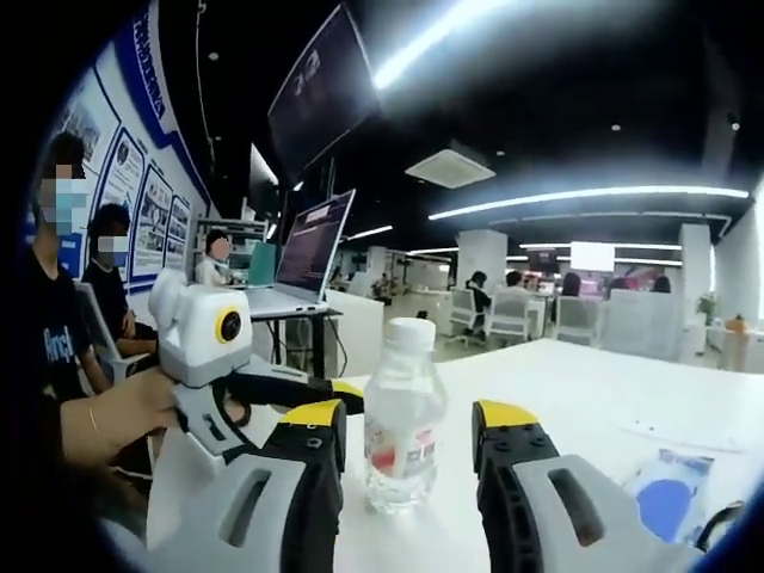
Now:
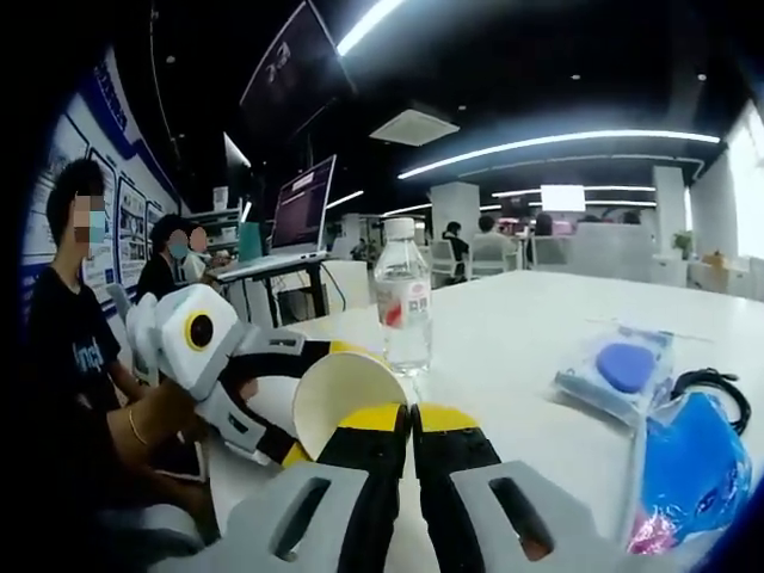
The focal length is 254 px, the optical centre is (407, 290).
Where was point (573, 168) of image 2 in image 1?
[603, 224]
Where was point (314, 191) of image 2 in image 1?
[326, 228]
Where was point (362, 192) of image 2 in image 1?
[391, 228]
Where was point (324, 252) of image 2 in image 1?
[326, 303]
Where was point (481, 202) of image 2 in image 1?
[508, 252]
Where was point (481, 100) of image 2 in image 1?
[519, 147]
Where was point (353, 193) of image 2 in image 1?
[382, 228]
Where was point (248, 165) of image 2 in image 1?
[275, 182]
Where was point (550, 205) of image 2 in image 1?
[579, 264]
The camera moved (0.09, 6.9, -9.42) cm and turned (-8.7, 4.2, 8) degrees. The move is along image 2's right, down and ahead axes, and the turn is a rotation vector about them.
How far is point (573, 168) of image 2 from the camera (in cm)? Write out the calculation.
Match in image 1: (603, 224)
Lens distortion: too large to triangulate
Depth by eye ≈ 375.6 cm
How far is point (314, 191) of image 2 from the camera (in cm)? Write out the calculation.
Match in image 1: (326, 228)
Lens distortion: too large to triangulate
Depth by eye ≈ 57.3 cm
